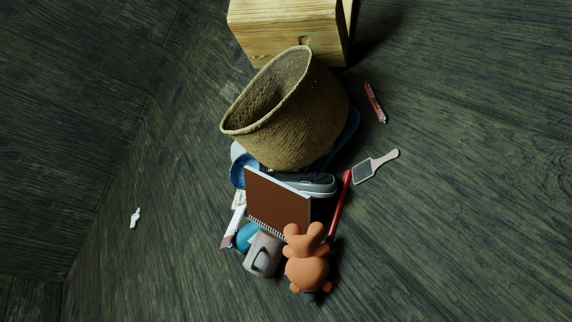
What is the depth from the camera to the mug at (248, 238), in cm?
117.7
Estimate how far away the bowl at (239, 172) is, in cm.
123.5
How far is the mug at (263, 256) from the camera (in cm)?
106.6
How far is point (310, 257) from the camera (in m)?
0.87
